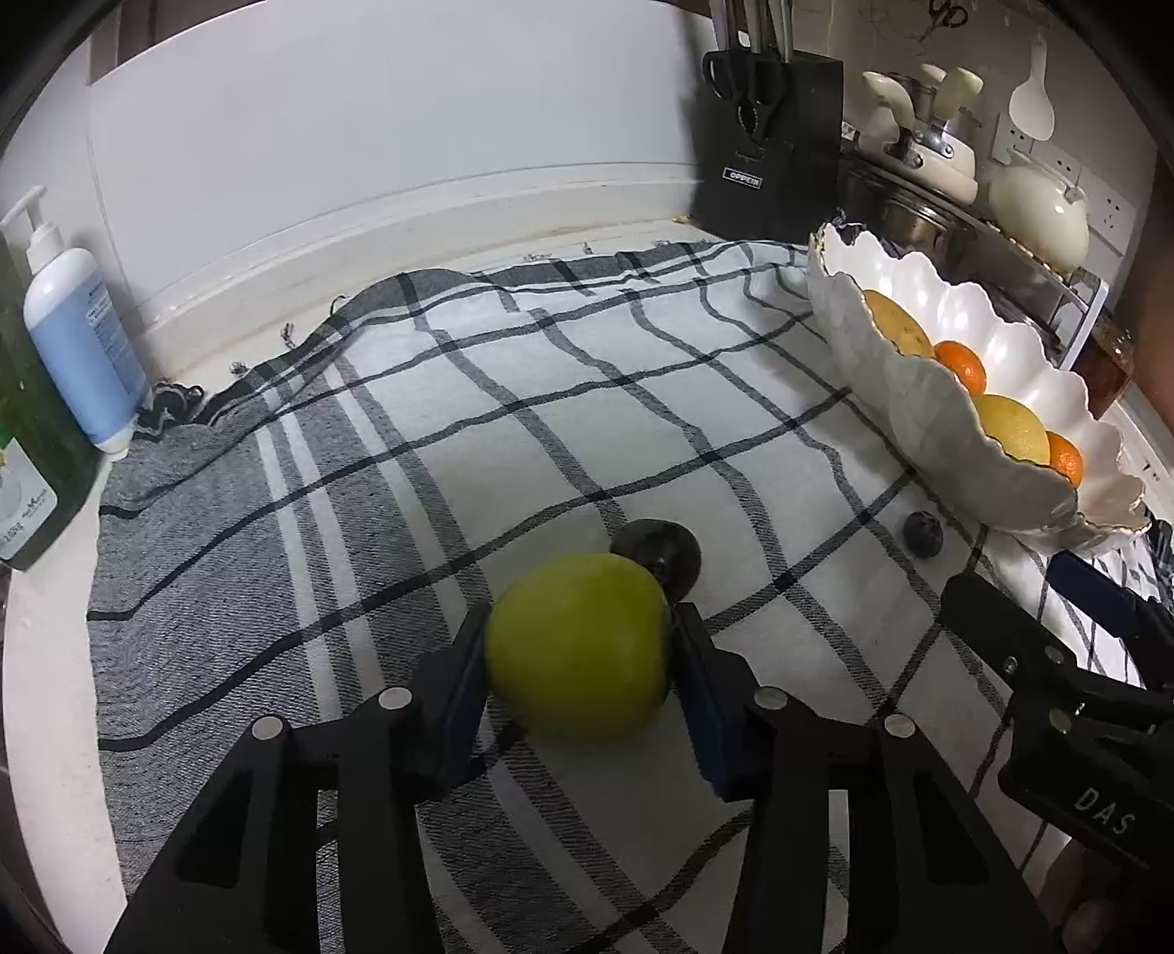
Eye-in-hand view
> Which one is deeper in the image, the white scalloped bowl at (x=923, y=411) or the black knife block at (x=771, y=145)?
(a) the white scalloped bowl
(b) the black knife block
b
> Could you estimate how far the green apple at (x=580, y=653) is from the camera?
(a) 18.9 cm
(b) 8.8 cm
b
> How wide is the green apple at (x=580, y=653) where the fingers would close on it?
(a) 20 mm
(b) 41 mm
b
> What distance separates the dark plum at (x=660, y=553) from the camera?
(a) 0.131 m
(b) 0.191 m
a
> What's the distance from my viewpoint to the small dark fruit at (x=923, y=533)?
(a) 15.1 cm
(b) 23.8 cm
a
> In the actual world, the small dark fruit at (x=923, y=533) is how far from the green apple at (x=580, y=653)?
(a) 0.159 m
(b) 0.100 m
a
